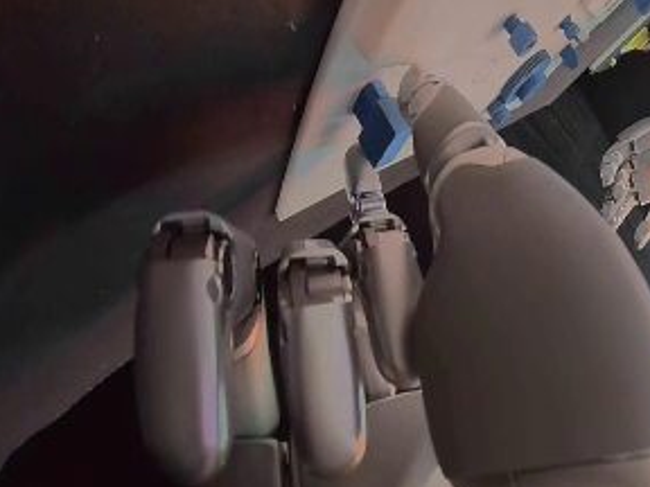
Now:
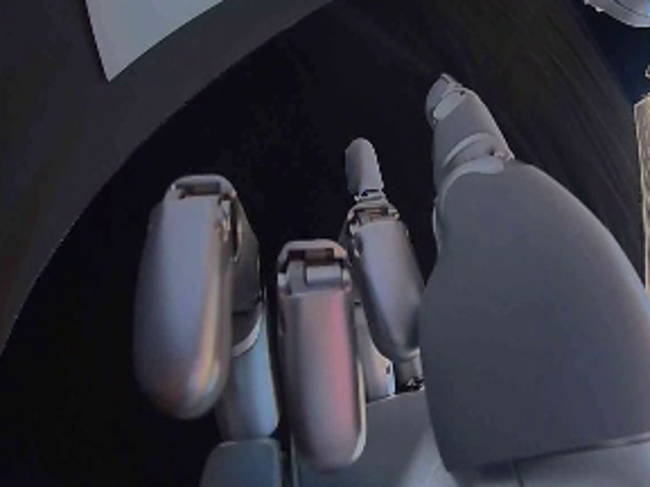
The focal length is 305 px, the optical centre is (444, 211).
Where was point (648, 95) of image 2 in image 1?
out of view
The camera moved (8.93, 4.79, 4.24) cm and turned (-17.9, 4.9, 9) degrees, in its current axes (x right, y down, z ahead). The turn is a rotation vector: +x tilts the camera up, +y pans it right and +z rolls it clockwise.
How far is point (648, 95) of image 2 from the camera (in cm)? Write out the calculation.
Same point in image 1: out of view, so can't triangulate
Estimated depth ≈ 261.9 cm
